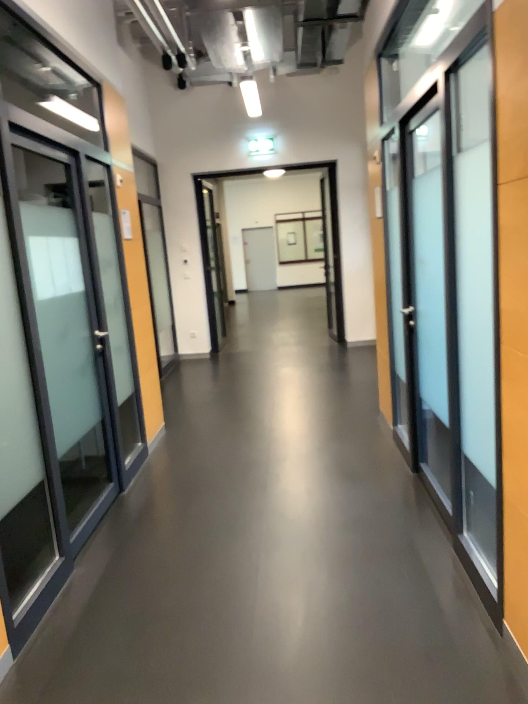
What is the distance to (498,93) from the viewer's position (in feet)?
5.56

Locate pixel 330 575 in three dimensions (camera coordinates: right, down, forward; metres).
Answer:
(0.29, 0.99, 2.61)

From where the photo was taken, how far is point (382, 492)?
133 inches

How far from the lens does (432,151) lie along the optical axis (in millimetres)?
2822

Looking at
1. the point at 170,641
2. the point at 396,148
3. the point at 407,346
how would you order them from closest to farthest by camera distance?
1. the point at 170,641
2. the point at 396,148
3. the point at 407,346

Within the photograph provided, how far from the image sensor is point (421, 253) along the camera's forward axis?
3.30 meters

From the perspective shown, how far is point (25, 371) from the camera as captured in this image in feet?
8.27

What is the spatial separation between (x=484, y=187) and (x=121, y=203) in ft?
9.18

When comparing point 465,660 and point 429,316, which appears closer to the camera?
point 465,660

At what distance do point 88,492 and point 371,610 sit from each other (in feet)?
5.80

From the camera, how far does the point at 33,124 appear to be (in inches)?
107

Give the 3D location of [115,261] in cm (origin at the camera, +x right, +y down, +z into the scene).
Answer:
(-103, -61, 406)

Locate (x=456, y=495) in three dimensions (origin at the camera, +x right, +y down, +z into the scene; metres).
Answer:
(0.89, 0.68, 2.77)

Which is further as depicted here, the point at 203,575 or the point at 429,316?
the point at 429,316

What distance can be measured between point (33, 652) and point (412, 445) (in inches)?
96.4

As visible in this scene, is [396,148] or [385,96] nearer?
[396,148]

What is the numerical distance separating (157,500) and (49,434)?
1104mm

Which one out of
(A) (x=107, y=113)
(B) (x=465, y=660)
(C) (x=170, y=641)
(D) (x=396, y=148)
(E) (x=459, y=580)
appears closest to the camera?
(B) (x=465, y=660)

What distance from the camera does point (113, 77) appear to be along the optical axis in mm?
4219

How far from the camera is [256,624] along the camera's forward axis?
231 cm

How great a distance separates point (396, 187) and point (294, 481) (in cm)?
185

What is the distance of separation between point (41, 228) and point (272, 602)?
2.18 m

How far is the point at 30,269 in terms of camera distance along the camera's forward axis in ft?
8.69
